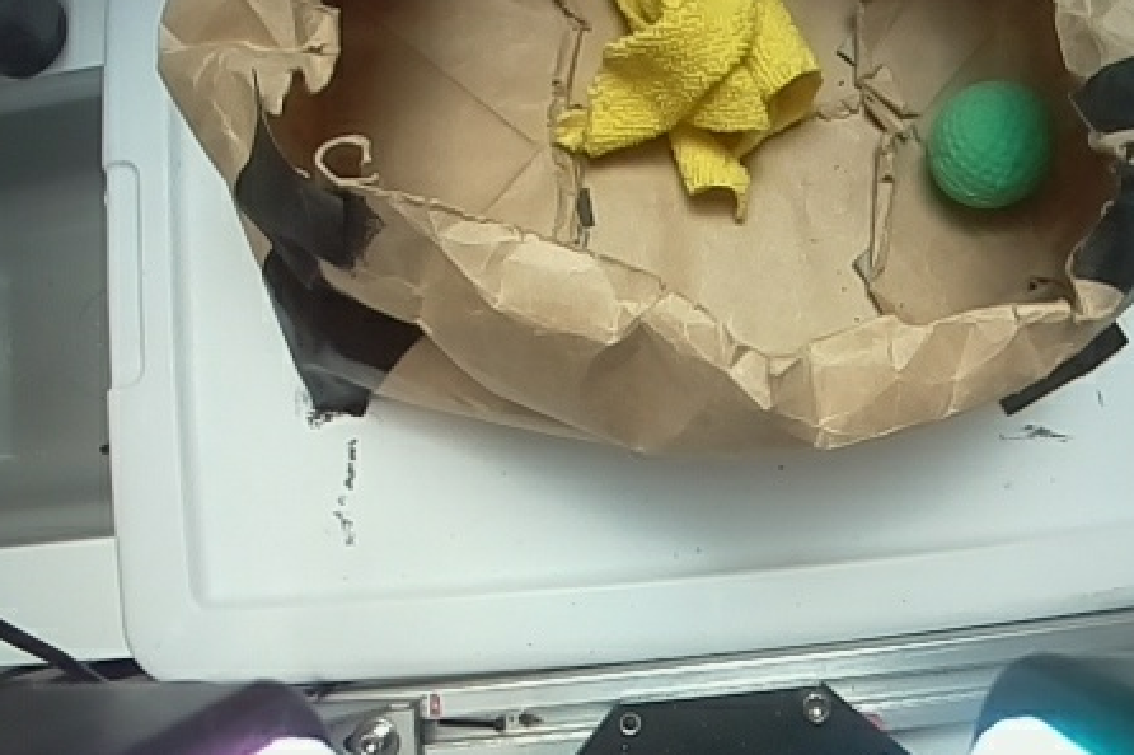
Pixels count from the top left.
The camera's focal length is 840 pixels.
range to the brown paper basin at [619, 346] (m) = 0.180
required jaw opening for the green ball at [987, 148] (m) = 0.040
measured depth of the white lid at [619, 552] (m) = 0.285
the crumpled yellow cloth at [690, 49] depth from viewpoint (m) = 0.248
